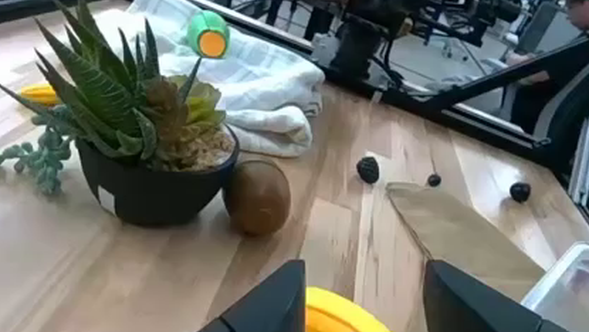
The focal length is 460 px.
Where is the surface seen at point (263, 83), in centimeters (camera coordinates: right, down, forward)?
(-3.3, -8.9, 51.4)

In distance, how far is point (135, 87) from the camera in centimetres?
26.2

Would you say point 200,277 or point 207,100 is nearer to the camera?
point 200,277

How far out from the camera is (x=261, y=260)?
318 millimetres

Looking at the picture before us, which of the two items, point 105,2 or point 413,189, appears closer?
point 413,189

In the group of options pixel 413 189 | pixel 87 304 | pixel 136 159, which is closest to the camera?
pixel 87 304

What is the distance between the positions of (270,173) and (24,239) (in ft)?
0.50

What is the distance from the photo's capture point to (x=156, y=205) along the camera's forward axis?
29.3 centimetres

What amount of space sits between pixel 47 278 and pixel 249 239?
0.13 m

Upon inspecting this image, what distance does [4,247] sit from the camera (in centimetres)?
26.4

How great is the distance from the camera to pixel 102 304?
0.25 metres

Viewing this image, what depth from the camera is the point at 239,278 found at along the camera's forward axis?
29.6 cm

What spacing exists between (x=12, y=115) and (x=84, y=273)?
18.1cm

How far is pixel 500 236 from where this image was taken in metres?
0.45

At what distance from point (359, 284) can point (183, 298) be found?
0.13 metres

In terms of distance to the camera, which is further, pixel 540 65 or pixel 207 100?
pixel 540 65

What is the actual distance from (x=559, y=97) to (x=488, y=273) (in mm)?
465

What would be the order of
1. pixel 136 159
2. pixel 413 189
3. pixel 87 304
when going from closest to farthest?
pixel 87 304 → pixel 136 159 → pixel 413 189

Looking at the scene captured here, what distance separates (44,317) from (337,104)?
48.0cm

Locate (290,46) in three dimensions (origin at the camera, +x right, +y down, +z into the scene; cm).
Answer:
(-0.5, -19.2, 76.4)

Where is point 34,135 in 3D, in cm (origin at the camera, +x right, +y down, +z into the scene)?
(-19.5, -2.2, 36.3)

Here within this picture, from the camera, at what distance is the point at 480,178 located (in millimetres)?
587

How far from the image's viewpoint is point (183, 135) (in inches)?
10.78
